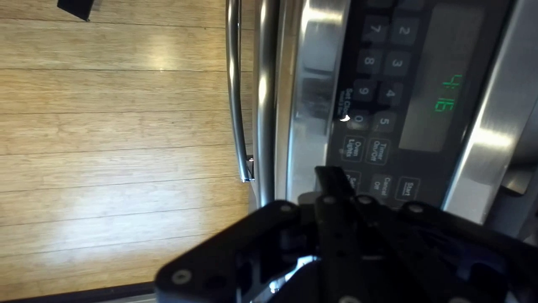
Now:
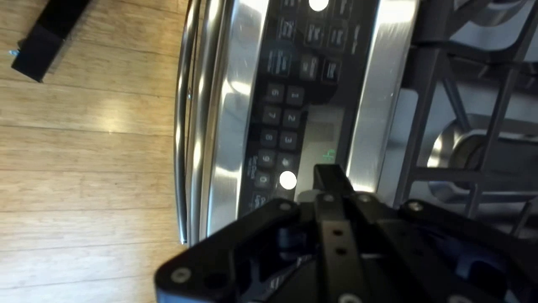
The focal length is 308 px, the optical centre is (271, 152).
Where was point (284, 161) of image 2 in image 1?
[389, 93]
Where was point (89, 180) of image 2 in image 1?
[147, 120]
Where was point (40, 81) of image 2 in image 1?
[87, 19]
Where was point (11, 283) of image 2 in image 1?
[96, 213]
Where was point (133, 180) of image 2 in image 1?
[188, 119]
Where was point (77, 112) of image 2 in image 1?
[127, 50]
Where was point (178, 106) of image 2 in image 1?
[230, 37]
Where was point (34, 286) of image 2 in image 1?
[115, 216]
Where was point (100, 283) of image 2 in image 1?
[170, 214]
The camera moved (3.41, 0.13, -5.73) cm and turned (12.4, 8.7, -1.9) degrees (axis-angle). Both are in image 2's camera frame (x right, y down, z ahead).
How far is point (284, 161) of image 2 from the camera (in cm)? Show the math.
Same point in image 1: (389, 93)
Lens distortion: small
With the camera's turn undone = (389, 93) rotated by (-12.4, -8.7, 1.9) degrees = (337, 165)
Disparity in x = 337 − 284 = 53 px
Pixels from centre = 337 − 271 = 66 px
Depth = (focal length × move right − pixels from centre × move ahead) / disparity = (308 × 3.41 − 66 × (-5.73)) / 53 = (1050.28 − (-378.18)) / 53 = 1428.46 / 53 = 27.0 cm
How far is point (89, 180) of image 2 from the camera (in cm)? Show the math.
Same point in image 1: (147, 120)
Lens distortion: small
With the camera's turn undone = (147, 120) rotated by (-12.4, -8.7, 1.9) degrees = (89, 182)
Disparity in y = 182 − 180 = 2 px, too small to triangulate
Depth by eye ≈ 105.0 cm
